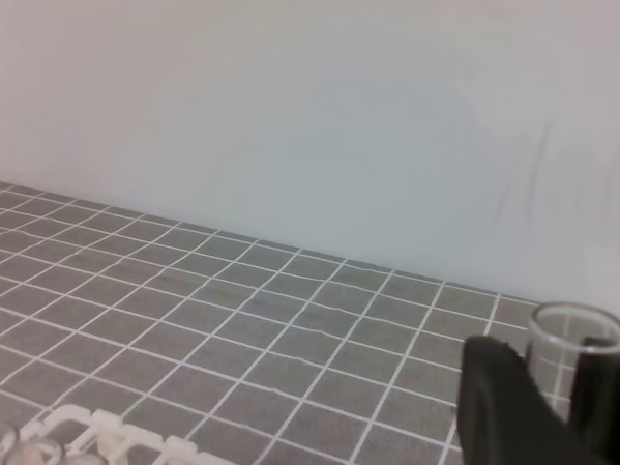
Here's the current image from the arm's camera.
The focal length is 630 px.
what's the real distance point <255, 175> to point <135, 255>
Measure in mm. Answer: 142 mm
Is point <597, 11> further back in the scene than point <255, 175>? Return a boolean. Answer: false
What's the spatial distance between point <124, 300> and point <597, 11>? Measure in mm. Answer: 422 mm
